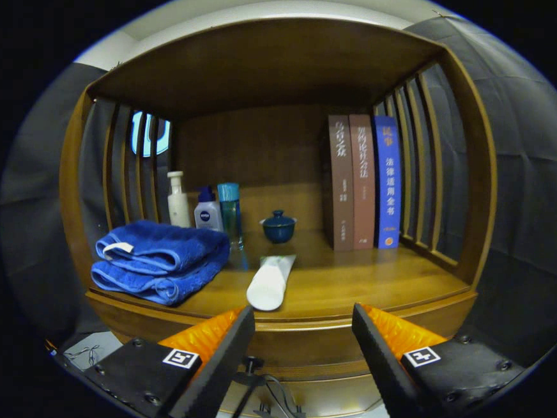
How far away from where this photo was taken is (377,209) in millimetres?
326

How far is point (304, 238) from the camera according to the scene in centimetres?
43.2

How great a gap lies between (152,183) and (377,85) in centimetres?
54.2

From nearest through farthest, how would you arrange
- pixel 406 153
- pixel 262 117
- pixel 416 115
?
pixel 416 115
pixel 406 153
pixel 262 117

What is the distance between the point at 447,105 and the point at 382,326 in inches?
39.02

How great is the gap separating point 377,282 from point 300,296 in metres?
0.10

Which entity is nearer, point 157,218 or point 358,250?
point 358,250

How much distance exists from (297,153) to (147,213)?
381 millimetres

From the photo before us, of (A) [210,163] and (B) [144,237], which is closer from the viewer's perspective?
(B) [144,237]

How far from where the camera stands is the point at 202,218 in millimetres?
418

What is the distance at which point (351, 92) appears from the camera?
0.38m

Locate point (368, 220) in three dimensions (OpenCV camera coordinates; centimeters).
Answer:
(15.2, 2.0, 32.9)

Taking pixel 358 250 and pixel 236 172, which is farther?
pixel 236 172

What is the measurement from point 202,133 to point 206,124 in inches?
1.19

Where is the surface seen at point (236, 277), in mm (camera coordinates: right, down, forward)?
(-59, 104, 267)

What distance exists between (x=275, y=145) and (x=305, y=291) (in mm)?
398

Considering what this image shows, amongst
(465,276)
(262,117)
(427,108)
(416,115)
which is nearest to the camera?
(465,276)

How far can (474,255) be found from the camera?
152mm

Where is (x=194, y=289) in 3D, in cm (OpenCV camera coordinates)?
(-10.3, 10.5, 21.8)

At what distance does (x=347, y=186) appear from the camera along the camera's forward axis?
12.93 inches

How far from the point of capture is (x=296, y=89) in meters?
0.38

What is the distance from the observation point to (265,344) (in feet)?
0.52

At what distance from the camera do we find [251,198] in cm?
51.5
